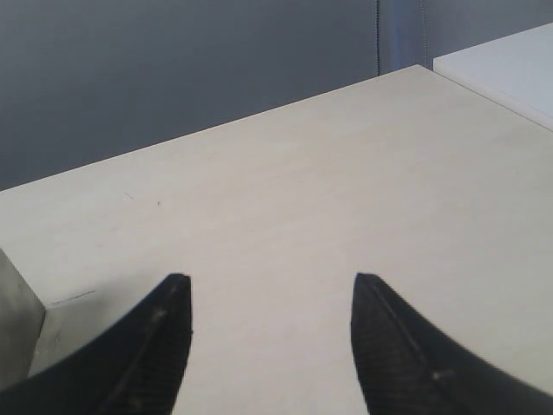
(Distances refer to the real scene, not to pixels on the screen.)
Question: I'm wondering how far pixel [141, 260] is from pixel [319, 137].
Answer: approx 27 centimetres

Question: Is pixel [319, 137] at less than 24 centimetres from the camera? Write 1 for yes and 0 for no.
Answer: 0

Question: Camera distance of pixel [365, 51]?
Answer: The camera is 85 centimetres from pixel [365, 51].

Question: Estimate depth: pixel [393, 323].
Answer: It's 9 centimetres away.

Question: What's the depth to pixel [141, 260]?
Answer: The camera is 44 centimetres from pixel [141, 260].

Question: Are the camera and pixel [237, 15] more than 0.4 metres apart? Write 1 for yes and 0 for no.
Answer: 1

